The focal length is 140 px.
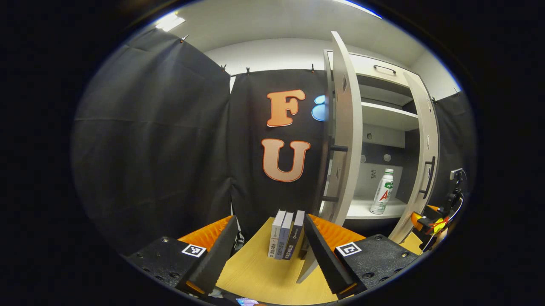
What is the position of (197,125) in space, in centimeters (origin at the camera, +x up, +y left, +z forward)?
(19.8, 43.1, 69.2)

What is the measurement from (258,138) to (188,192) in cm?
60.7

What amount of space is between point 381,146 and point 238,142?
92.0 cm

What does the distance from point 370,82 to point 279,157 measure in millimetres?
727

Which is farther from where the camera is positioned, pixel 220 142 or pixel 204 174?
pixel 220 142

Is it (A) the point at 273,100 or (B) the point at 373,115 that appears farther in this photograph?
(A) the point at 273,100

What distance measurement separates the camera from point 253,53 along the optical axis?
1.07 m

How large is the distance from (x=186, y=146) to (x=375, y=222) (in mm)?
1177

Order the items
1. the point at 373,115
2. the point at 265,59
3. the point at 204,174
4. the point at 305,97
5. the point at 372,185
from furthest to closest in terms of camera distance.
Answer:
1. the point at 265,59
2. the point at 305,97
3. the point at 204,174
4. the point at 372,185
5. the point at 373,115

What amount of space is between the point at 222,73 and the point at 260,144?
0.80 meters

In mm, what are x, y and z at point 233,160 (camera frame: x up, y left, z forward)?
(-47, 275, 948)

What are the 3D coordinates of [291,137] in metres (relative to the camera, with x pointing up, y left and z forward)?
(0.128, -0.125, 0.876)

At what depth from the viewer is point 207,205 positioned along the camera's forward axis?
0.73m

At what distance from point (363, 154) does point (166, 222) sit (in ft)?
3.53

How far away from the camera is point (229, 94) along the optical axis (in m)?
1.02

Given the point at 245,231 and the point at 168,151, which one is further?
the point at 245,231

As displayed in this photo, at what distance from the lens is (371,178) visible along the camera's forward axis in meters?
0.58

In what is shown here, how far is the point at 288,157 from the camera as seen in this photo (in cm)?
86.5

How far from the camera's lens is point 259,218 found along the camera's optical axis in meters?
0.91

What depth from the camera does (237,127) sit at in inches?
37.77

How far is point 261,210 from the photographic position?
0.91 m

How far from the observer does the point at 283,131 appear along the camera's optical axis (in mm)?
895

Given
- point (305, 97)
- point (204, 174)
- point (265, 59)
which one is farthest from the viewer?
point (265, 59)
